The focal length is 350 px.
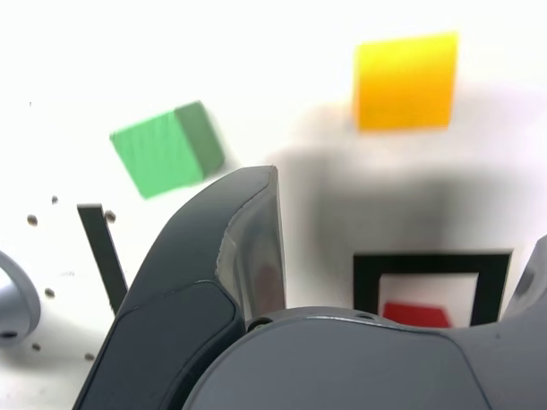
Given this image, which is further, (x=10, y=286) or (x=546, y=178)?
(x=10, y=286)

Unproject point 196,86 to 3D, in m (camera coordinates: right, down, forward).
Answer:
(-0.045, -0.069, 0.202)

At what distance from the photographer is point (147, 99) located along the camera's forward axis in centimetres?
20.9

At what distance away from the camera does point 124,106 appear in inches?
8.36

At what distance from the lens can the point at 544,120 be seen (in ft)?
0.606

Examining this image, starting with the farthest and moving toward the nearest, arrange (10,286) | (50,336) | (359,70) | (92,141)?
1. (50,336)
2. (10,286)
3. (92,141)
4. (359,70)

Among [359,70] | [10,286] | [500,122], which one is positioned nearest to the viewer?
[359,70]

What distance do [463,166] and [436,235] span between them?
47 millimetres

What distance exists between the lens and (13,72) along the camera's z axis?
214 mm

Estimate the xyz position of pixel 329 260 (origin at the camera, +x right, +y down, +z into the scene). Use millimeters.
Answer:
(38, 37, 236)

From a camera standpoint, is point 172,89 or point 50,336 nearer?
point 172,89

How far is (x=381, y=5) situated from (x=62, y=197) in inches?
9.28

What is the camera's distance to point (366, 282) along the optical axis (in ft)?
0.786

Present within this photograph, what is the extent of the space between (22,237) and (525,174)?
0.344 meters

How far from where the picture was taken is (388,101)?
0.151m

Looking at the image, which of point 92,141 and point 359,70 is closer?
point 359,70

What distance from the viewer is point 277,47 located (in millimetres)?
188

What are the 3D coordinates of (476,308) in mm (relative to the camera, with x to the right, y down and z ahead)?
(138, 70, 237)

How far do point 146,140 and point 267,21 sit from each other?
8.9 centimetres

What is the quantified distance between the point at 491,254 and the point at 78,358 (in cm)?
34.4

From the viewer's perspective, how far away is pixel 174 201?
0.235 metres

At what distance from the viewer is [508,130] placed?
18.9cm

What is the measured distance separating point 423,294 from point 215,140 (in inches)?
6.77
